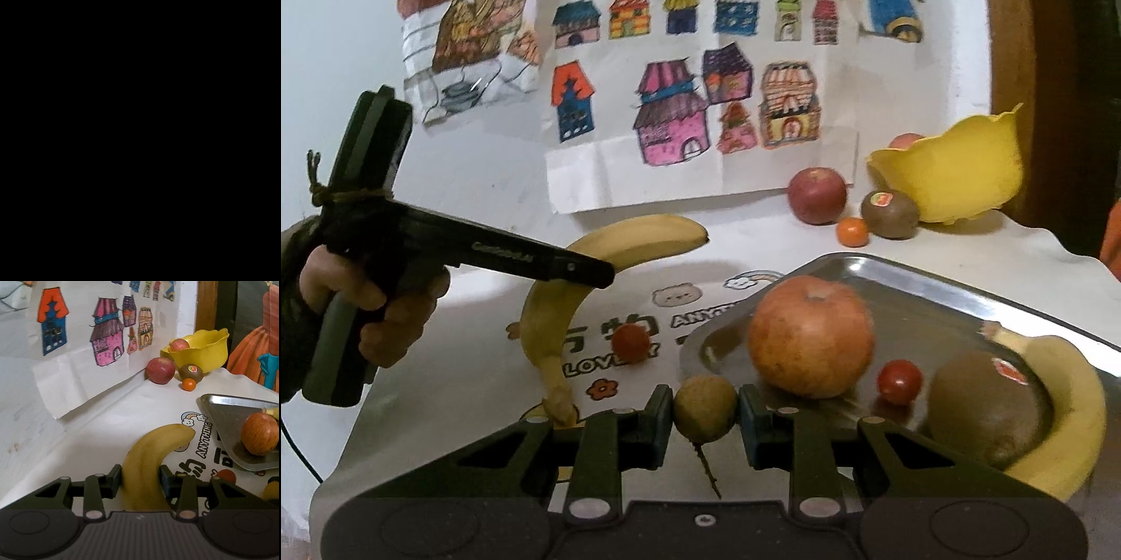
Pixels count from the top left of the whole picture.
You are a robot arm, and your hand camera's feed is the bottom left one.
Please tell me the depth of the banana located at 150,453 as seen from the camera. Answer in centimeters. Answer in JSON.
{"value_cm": 15.1}
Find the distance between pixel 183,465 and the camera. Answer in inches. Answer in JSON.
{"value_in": 7.2}
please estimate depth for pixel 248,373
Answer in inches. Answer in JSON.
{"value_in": 27.3}
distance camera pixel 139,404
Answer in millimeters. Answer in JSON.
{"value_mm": 294}
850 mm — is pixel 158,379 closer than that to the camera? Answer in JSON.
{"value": true}
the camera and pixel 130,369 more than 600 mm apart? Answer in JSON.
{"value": false}
